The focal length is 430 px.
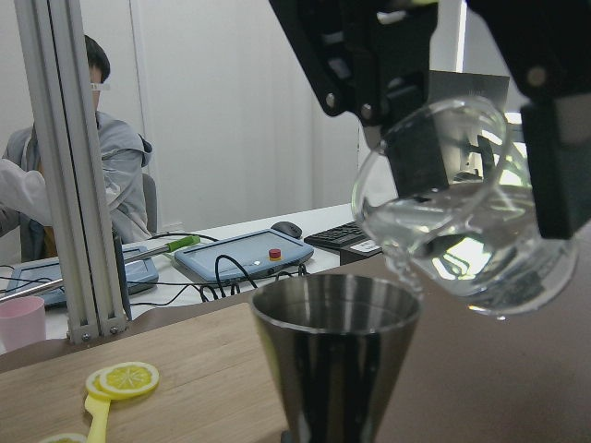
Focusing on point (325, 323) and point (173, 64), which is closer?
point (325, 323)

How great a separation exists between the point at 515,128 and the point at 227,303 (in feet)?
1.863

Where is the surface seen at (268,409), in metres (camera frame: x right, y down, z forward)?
(-0.026, 0.173, 0.401)

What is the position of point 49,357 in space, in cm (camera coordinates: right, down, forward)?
(-29.2, 15.9, 50.8)

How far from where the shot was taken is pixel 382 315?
0.169 m

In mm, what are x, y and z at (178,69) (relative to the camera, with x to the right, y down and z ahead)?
(-664, -874, 2432)

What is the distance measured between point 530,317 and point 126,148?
1.148 metres

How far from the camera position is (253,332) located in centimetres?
53.5

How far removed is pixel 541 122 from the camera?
0.106 meters

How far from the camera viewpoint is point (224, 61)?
8.394ft

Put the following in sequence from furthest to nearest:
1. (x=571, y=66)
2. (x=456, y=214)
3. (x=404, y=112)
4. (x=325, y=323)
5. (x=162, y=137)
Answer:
1. (x=162, y=137)
2. (x=325, y=323)
3. (x=404, y=112)
4. (x=456, y=214)
5. (x=571, y=66)

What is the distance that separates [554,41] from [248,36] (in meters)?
2.752

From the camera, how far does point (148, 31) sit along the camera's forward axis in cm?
229.9

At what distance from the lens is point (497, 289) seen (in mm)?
142

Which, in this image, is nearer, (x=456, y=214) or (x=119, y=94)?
(x=456, y=214)

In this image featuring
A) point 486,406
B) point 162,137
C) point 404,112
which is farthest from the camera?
point 162,137

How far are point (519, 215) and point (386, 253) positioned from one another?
44 millimetres

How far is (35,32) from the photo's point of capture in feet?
1.462

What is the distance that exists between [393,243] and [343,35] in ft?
0.235

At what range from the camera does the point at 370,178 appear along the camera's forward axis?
152 millimetres

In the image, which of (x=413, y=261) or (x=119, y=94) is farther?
(x=119, y=94)

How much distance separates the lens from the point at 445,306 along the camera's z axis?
2.044 ft

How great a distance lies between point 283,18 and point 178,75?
2491 mm
